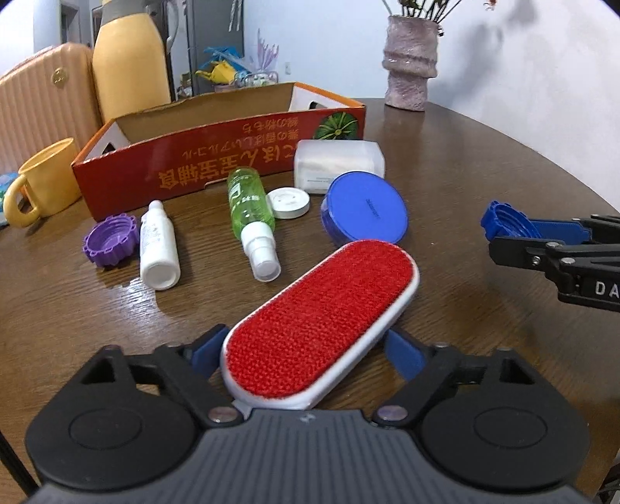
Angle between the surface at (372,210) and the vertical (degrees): 63 degrees
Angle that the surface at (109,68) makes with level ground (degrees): 86 degrees
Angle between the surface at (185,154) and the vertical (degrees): 3 degrees
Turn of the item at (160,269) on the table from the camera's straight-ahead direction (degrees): 23 degrees
